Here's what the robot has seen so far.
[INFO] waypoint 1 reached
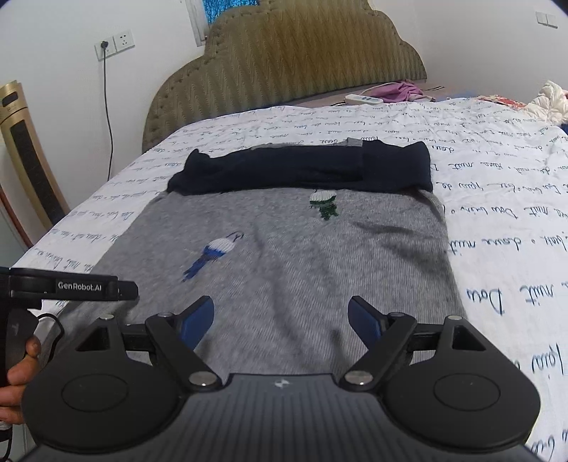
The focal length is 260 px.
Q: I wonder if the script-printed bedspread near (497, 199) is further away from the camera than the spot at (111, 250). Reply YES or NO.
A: NO.
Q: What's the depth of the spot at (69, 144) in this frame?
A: 80.2 centimeters.
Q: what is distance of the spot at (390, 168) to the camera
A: 34.1 centimeters.
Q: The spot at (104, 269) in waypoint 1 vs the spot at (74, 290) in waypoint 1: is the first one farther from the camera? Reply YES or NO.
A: YES.
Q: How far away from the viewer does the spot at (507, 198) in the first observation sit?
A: 26.0 centimeters.
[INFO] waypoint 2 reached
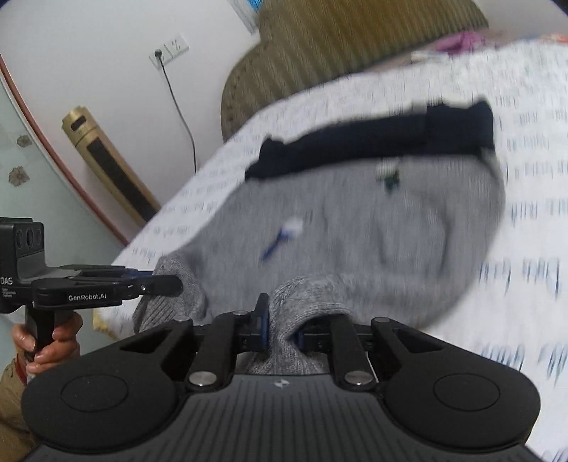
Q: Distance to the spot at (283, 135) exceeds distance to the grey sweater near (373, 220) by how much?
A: 38.3 centimeters.
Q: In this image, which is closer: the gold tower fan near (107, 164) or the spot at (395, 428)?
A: The spot at (395, 428).
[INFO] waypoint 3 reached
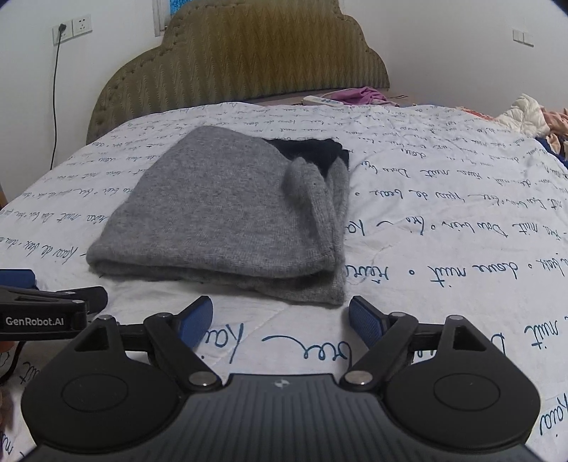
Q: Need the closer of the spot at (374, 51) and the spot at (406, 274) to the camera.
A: The spot at (406, 274).
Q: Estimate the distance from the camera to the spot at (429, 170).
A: 32.8 centimeters.
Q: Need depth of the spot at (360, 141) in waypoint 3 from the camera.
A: 43.1 centimeters.
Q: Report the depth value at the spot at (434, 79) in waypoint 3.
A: 155.9 centimeters.
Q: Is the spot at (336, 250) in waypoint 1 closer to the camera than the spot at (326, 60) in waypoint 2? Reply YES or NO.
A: YES.
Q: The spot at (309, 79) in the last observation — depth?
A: 135.5 centimeters.
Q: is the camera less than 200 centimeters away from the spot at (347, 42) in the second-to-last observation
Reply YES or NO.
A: YES.
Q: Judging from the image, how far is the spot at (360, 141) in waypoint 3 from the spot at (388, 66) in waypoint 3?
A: 205.2 centimeters.
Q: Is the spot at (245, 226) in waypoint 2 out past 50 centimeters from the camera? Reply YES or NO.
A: NO.
